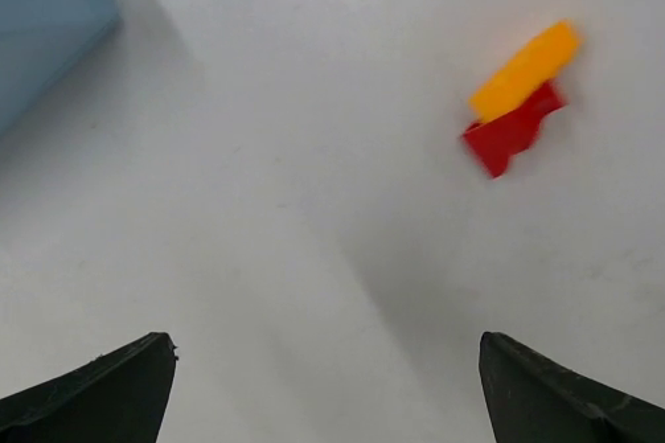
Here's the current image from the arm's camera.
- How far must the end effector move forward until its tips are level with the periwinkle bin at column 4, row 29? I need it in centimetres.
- 7.1 cm
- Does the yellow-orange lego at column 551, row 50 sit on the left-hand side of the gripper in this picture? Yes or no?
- no
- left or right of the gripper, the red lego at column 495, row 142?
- right
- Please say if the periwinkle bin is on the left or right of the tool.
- left
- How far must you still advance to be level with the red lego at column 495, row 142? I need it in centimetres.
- 6.1 cm
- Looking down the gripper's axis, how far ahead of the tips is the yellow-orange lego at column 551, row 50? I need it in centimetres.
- 6.9 cm
